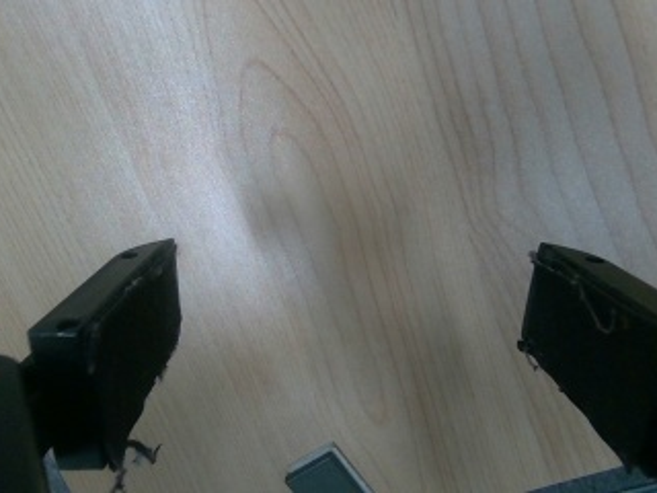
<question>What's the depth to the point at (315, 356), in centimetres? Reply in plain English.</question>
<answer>The depth of the point at (315, 356) is 15.1 centimetres.</answer>
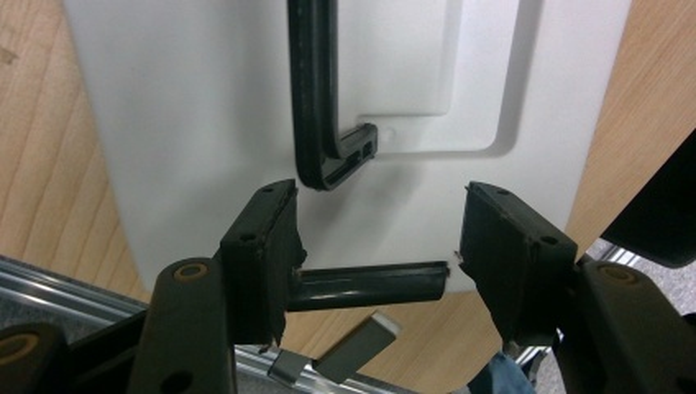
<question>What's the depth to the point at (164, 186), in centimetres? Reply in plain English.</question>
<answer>The depth of the point at (164, 186) is 13.1 centimetres.</answer>
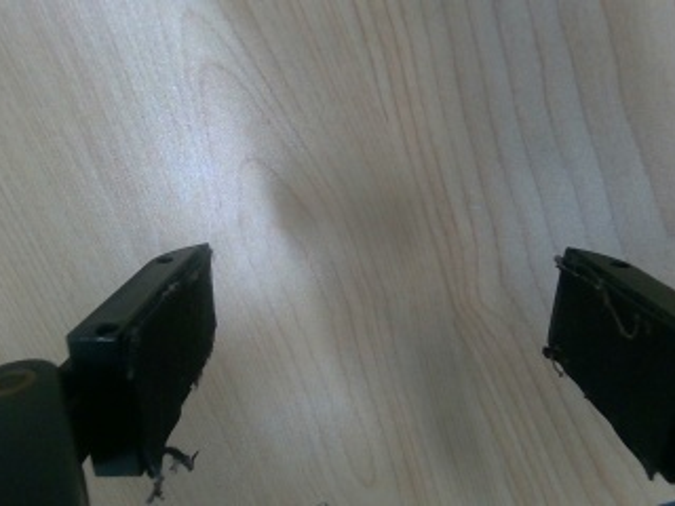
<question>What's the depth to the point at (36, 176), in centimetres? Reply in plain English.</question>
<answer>The depth of the point at (36, 176) is 14.2 centimetres.</answer>
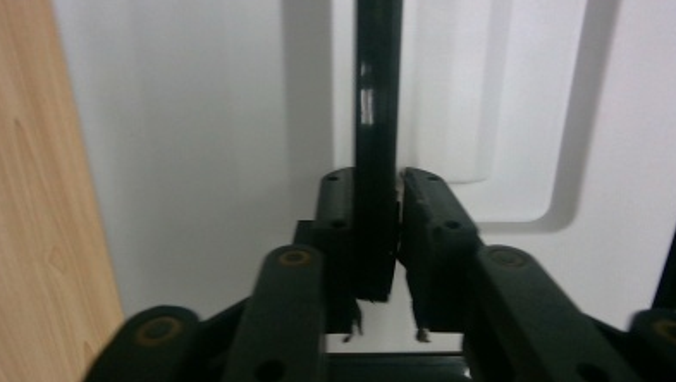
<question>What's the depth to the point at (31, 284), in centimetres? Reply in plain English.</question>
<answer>The depth of the point at (31, 284) is 28.4 centimetres.</answer>
